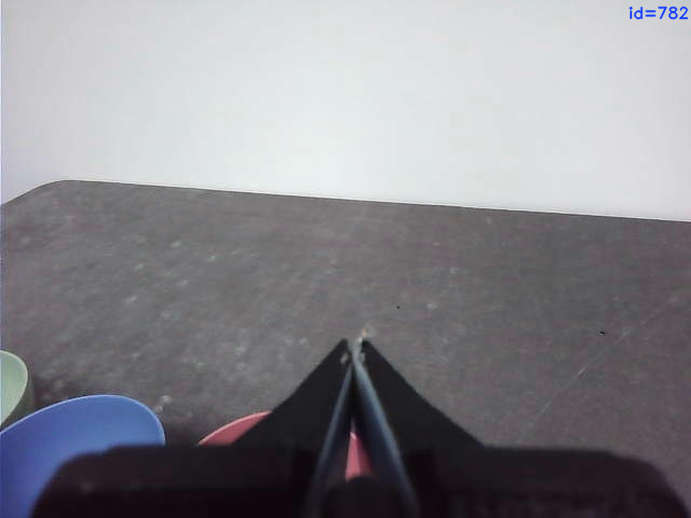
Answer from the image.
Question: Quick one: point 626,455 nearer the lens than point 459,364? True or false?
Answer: true

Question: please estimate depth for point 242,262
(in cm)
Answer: 69.3 cm

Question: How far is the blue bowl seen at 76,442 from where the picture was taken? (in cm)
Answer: 40.2 cm

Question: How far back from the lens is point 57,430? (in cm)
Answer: 39.4 cm

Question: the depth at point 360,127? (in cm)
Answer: 79.5 cm

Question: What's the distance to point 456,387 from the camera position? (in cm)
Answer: 47.9 cm

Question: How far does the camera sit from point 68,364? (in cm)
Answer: 53.3 cm

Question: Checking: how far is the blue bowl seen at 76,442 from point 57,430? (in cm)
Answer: 1.9 cm

